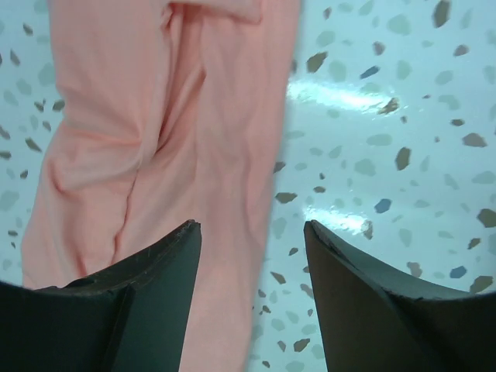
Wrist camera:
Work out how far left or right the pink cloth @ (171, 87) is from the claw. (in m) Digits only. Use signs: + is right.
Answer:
-0.07
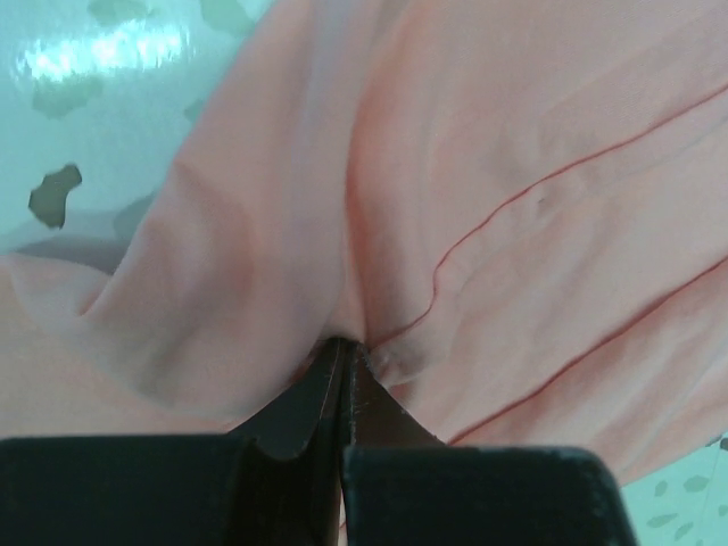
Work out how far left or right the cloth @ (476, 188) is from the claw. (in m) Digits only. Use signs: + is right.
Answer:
0.04
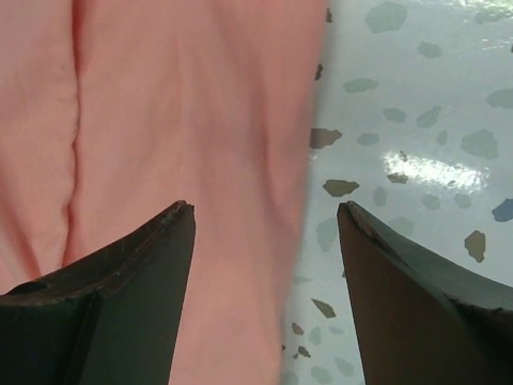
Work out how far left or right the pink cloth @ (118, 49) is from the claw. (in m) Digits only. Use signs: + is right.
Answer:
-0.08
